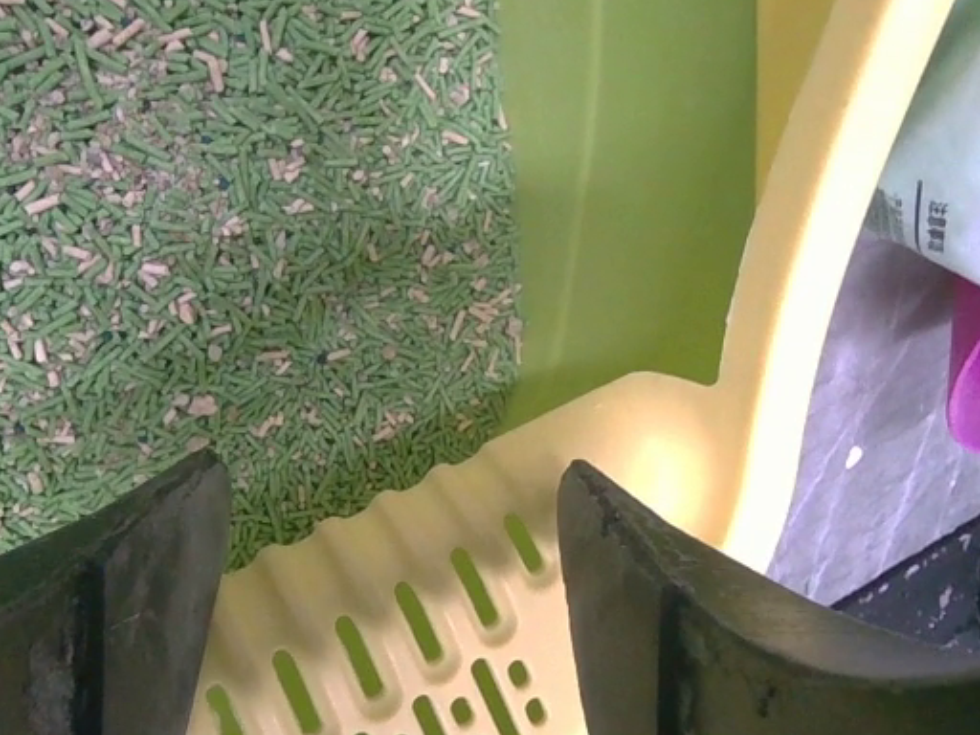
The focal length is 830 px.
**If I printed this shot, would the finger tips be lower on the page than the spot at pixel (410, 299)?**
yes

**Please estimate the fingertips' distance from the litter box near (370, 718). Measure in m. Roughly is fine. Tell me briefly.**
approx 0.04 m

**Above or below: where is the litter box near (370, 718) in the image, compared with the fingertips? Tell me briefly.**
The litter box near (370, 718) appears below the fingertips in the image.

